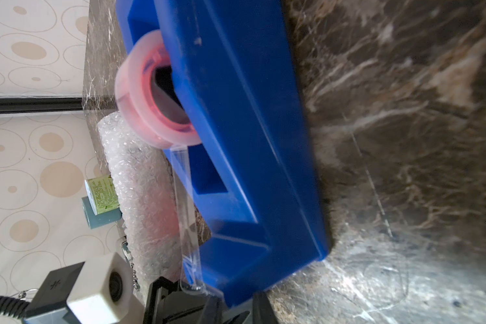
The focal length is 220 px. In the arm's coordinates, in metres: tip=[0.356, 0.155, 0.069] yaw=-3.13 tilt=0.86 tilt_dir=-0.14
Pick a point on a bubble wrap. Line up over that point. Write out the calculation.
Bubble wrap: pixel (140, 169)
Where the gripper would land: (239, 304)
Error right in the image ~ -0.195 m
Error up in the image ~ 0.005 m
Image right, in the arm's axes = (cos(yaw), sin(yaw)) = (cos(-3.13), sin(-3.13)) = (-1.000, -0.012)
Image up, in the arm's axes = (-sin(yaw), cos(yaw)) = (0.012, -1.000)
Move = error right * image right + error up * image up = -0.195 * (-1.000, -0.012) + 0.005 * (0.012, -1.000) = (0.195, -0.003) m
Goal = tip + move = (0.356, 0.155) + (0.195, -0.003) = (0.551, 0.152) m
Length of the move = sqrt(0.195**2 + (-0.003)**2) = 0.195 m
Lined up to begin with (within 0.02 m)? 0.195 >= 0.02, so no
